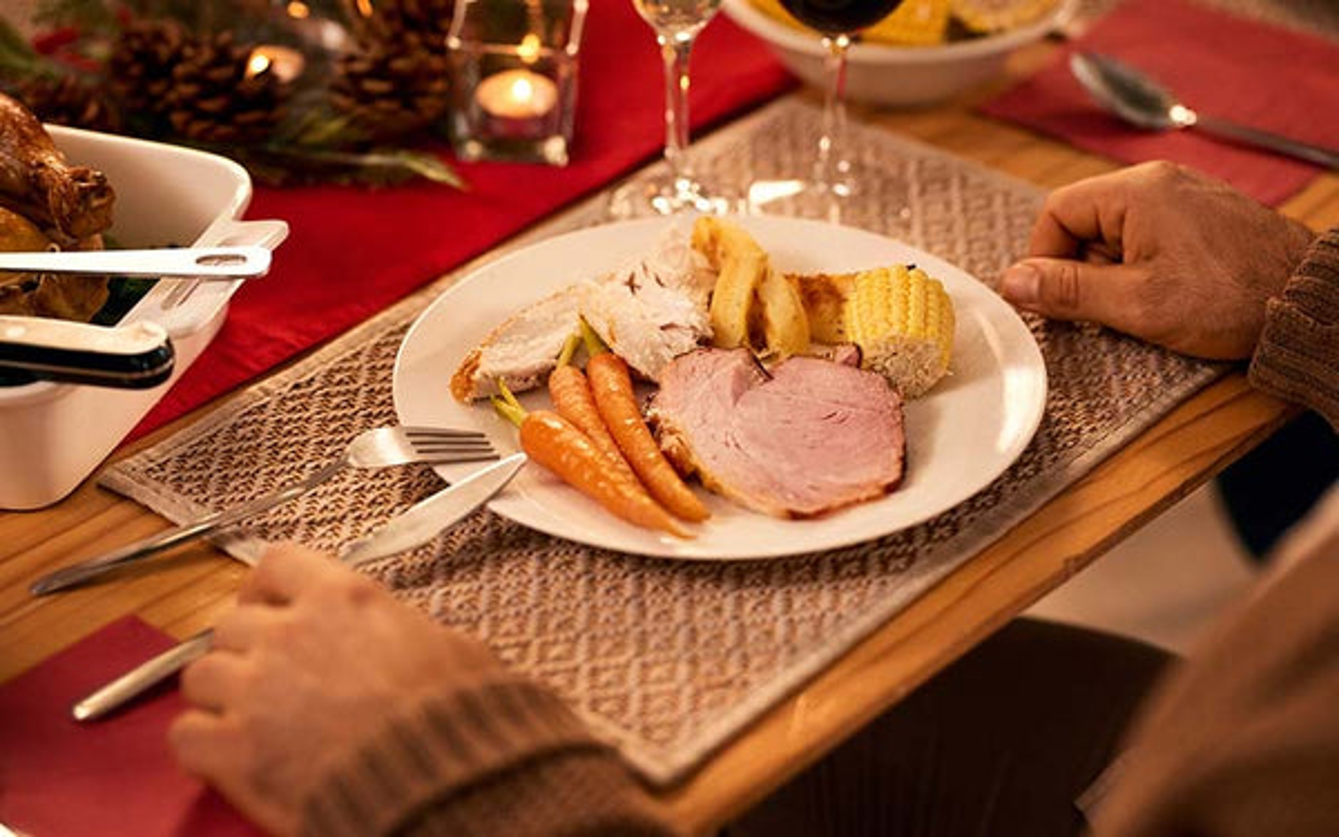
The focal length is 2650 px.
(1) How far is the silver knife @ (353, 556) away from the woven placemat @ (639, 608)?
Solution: 4.4 inches.
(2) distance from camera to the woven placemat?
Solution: 40.2 inches.
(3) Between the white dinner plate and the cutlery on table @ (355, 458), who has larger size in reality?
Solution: The white dinner plate.
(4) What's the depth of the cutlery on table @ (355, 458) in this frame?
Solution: 42.3 inches.
